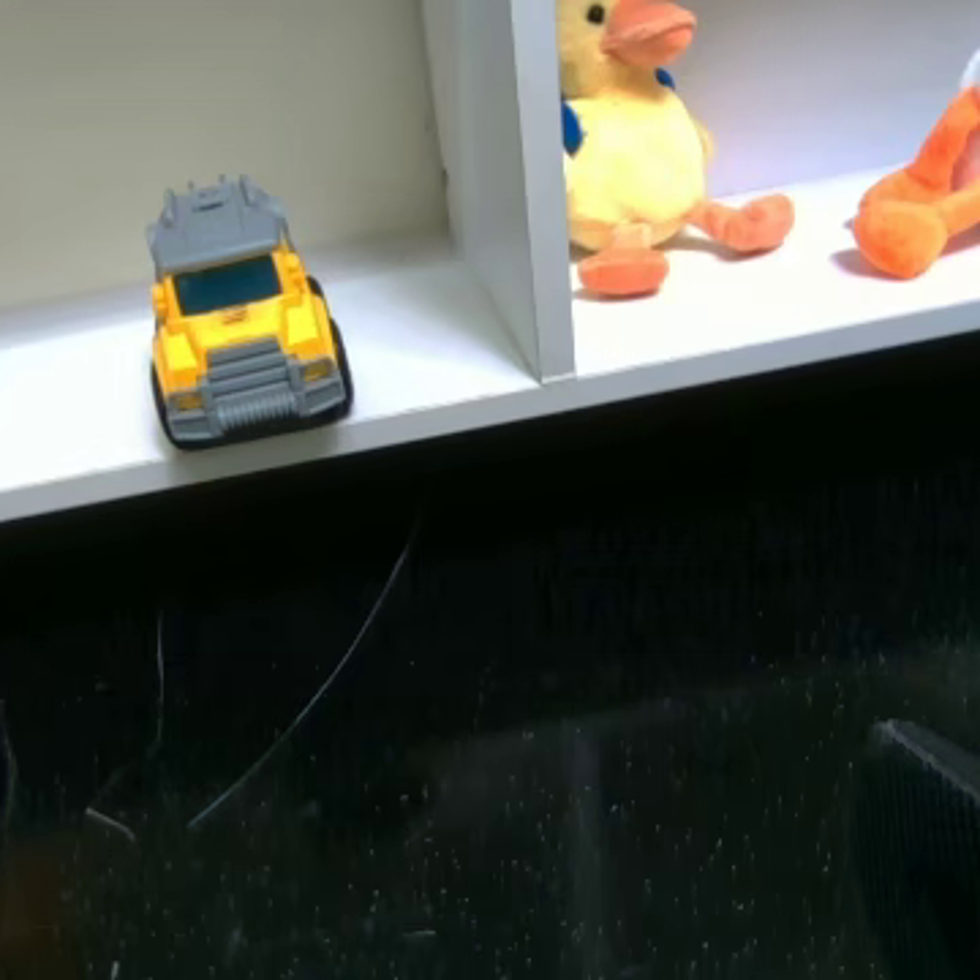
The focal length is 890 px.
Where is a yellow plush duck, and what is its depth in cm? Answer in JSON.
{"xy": [635, 137], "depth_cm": 34.1}
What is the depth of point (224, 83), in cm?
42.4
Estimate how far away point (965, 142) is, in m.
0.314
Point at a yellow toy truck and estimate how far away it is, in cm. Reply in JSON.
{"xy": [249, 377], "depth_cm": 26.6}
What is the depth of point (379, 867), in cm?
26.3
